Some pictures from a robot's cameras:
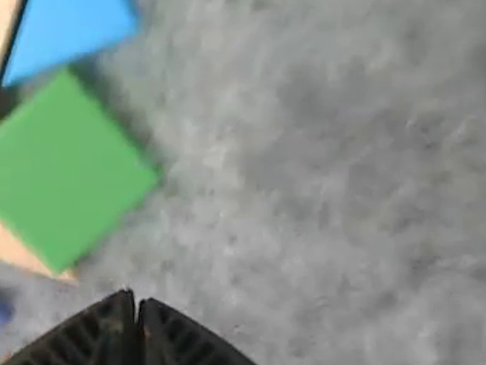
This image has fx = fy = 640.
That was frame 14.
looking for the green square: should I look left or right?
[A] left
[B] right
A
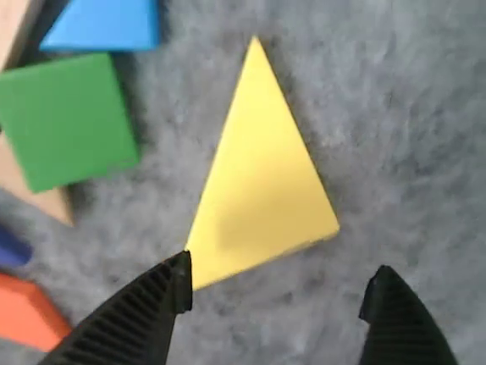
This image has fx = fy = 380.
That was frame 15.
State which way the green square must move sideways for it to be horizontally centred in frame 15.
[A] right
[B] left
A
